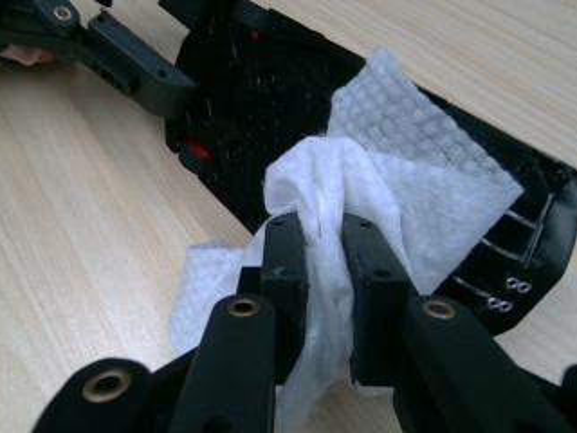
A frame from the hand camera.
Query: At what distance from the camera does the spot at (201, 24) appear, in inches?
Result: 6.2
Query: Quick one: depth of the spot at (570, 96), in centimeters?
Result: 19.0
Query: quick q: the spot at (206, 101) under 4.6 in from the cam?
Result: Nope.
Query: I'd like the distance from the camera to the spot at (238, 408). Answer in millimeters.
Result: 48
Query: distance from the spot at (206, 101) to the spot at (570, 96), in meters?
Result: 0.172
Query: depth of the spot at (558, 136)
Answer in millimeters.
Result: 176
